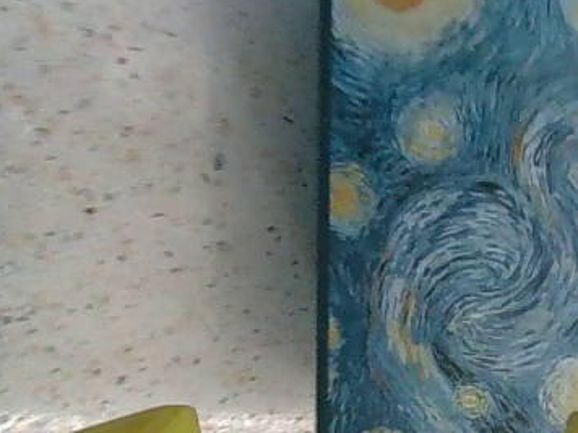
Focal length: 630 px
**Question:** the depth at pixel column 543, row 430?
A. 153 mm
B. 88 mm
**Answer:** A. 153 mm

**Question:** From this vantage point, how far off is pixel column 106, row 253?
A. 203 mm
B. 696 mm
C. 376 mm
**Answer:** A. 203 mm

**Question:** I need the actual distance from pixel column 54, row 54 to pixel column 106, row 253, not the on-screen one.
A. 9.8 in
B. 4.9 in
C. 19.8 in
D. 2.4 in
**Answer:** D. 2.4 in

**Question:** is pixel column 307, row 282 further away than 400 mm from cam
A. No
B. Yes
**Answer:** A. No

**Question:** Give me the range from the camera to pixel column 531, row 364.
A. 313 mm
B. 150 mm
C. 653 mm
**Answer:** B. 150 mm

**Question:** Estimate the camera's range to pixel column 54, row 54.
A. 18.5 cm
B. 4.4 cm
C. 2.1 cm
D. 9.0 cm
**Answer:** A. 18.5 cm

